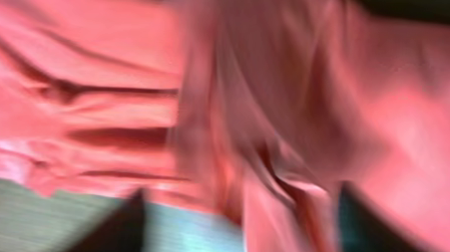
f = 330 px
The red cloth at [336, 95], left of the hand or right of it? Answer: right
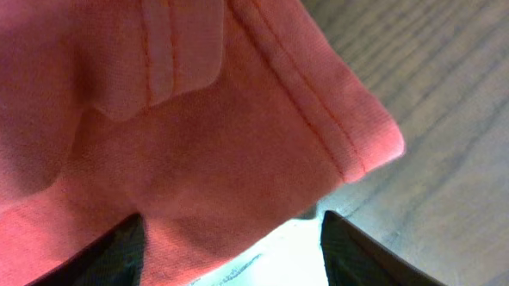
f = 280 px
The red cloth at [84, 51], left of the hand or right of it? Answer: left
